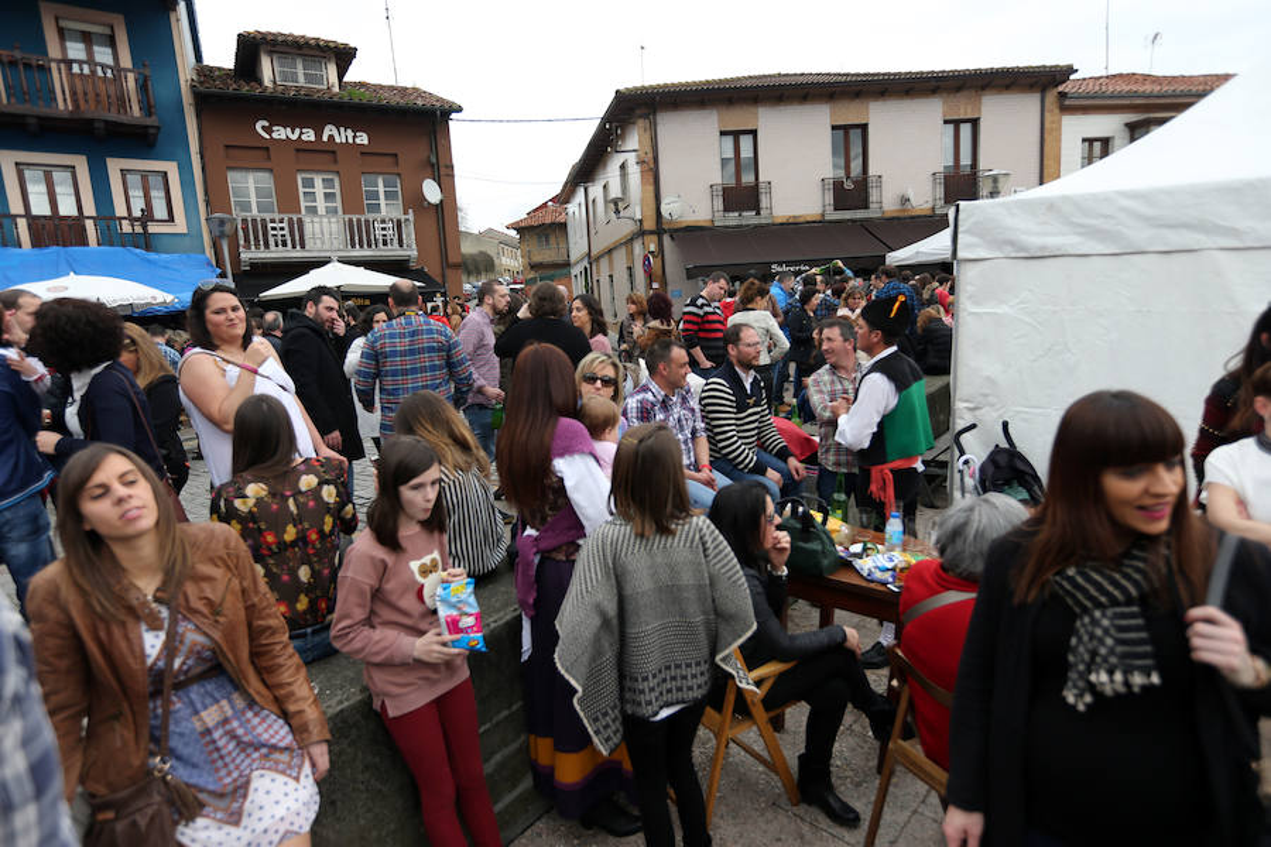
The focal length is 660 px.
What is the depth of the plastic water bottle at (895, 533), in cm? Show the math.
Opposite edges: (894, 511), (894, 551)
Actual size ≈ 21.1 cm
Size in the image = 551 - 511 = 40 px
Distance from the camera = focal length × actual size / size in the image = 660 × 21.1 / 40 = 348.2 cm
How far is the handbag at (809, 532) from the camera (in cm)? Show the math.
Opposite edges: (799, 498), (816, 577)
Actual size ≈ 38.7 cm
Size in the image = √((816 - 799)² + (577 - 498)²) = 81 px
Distance from the camera = focal length × actual size / size in the image = 660 × 38.7 / 81 = 315.3 cm
